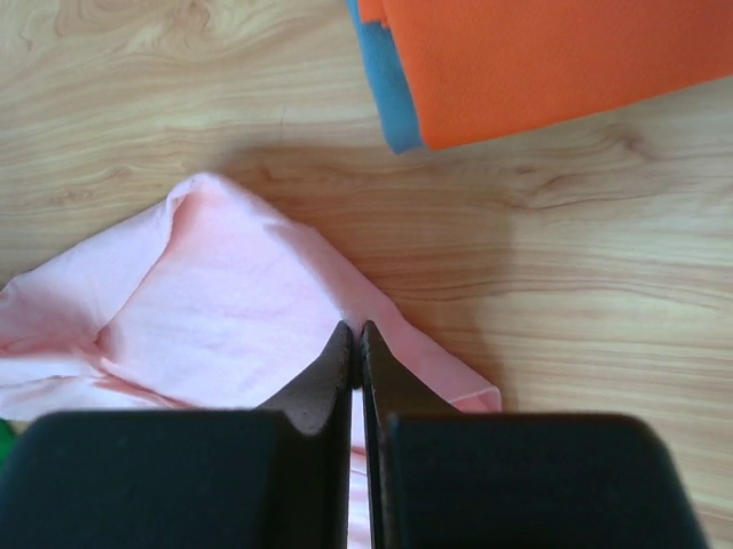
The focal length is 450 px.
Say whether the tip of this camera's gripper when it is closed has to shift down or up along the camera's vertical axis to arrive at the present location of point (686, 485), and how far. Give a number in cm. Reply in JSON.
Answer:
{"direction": "down", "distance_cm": 8.0}

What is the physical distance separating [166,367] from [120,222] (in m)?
0.12

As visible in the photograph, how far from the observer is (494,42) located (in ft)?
0.42

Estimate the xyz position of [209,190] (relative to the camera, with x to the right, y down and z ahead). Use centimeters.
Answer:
(-8.3, -4.5, 24.2)

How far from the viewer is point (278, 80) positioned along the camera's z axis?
19.9 cm

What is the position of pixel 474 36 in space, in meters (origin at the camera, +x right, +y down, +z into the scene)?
(0.033, -0.069, 0.129)

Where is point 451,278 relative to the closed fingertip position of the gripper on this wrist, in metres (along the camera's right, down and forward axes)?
(0.043, -0.017, 0.060)

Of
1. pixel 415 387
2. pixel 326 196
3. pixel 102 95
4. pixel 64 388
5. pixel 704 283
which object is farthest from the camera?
pixel 64 388

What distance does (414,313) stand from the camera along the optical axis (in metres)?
0.23

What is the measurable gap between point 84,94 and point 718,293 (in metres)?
0.33

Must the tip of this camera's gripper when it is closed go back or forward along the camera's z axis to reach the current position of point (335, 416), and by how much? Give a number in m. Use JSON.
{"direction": "back", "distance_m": 0.075}

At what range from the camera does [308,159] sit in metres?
0.21

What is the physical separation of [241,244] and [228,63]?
96 millimetres

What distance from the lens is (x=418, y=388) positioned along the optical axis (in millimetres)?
91

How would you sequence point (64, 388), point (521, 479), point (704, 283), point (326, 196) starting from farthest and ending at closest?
point (64, 388)
point (326, 196)
point (704, 283)
point (521, 479)

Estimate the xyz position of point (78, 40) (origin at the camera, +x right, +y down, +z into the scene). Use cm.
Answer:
(-15.4, -12.6, 23.8)

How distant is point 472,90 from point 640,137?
0.06m

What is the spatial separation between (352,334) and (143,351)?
287 millimetres

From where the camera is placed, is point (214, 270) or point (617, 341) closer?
point (617, 341)

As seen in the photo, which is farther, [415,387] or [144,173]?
[144,173]

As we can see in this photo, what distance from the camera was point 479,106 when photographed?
0.14 m

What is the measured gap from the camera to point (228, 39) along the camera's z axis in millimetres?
200

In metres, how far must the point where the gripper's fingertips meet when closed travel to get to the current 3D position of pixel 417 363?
0.08

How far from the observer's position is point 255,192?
23.6cm

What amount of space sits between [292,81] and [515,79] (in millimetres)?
104

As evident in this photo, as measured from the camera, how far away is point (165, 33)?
0.697ft

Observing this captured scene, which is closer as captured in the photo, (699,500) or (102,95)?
(699,500)
